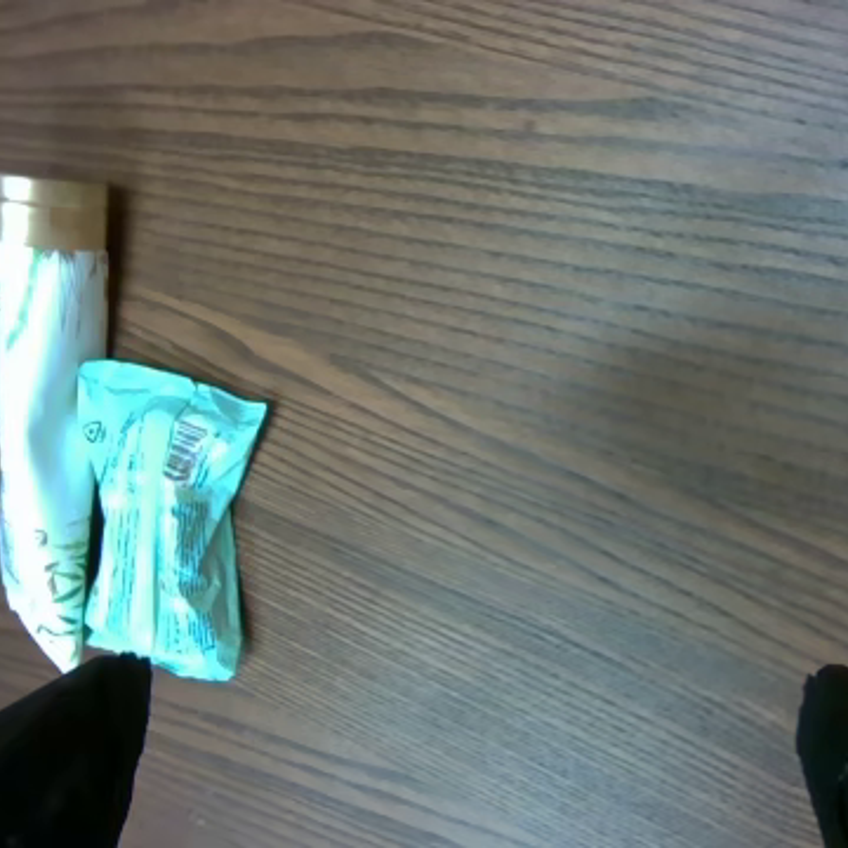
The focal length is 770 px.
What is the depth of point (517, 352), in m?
0.28
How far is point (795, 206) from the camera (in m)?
0.24
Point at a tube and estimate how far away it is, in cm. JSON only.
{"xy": [38, 260], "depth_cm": 28.4}
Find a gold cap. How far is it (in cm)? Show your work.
Position in the image: (43, 213)
Edges: (34, 245), (42, 179)
Size in pixels = √((42 − 34)² + (245 − 179)²) = 66 px
Actual size ≈ 2.4 cm
Distance = focal length × actual size ÷ size in pixels = 770 × 2.4 ÷ 66 = 28.0 cm
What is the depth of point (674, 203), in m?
0.25
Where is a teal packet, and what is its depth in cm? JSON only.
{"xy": [168, 427], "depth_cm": 30.0}
